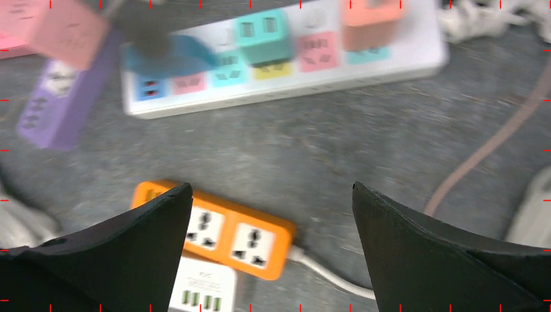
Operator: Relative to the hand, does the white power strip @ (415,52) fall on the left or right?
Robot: right
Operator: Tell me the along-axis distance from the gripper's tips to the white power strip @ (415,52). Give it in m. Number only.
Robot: 0.130
